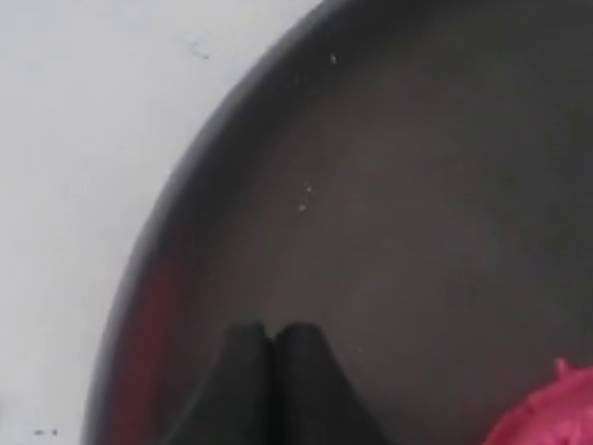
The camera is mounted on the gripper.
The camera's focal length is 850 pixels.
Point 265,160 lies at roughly 19.2 centimetres from the camera.
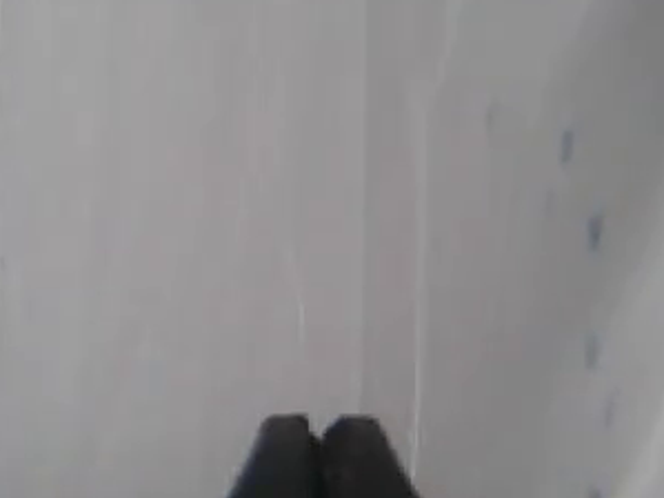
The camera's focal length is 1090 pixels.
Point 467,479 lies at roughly 65.6 centimetres from the camera.
